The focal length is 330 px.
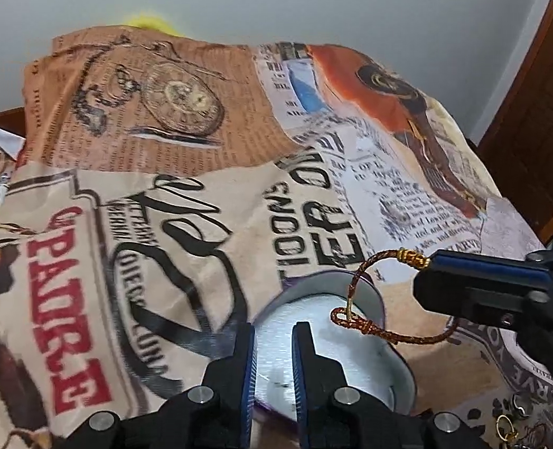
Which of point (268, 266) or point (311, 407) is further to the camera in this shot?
point (268, 266)

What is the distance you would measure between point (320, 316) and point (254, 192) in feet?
0.516

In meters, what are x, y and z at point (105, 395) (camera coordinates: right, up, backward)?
(-0.090, -0.087, -0.135)

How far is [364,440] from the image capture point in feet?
0.195

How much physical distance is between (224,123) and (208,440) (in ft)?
1.439

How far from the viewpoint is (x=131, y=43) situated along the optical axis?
0.408 metres

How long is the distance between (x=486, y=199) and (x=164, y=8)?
3.924 ft

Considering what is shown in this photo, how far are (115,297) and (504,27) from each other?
88.19 inches

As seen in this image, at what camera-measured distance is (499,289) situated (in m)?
0.090

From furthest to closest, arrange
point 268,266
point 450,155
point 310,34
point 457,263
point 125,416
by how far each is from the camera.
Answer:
1. point 310,34
2. point 450,155
3. point 268,266
4. point 125,416
5. point 457,263

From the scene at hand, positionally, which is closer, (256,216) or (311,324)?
(311,324)

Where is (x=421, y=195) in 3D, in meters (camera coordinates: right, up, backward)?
(0.145, 0.031, -0.303)

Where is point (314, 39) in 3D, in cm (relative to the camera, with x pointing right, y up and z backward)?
(16.3, 80.6, -124.2)

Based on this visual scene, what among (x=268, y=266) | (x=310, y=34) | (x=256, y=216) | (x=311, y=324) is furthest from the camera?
(x=310, y=34)

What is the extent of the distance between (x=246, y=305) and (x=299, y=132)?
1.089ft

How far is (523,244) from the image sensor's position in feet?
1.021

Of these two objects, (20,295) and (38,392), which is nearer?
(38,392)

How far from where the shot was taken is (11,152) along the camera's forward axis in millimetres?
538

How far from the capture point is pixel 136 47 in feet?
1.286

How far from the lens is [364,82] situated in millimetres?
596

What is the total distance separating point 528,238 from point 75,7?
142.2 cm

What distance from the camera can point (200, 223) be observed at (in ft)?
0.810

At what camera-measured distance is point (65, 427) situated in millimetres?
114
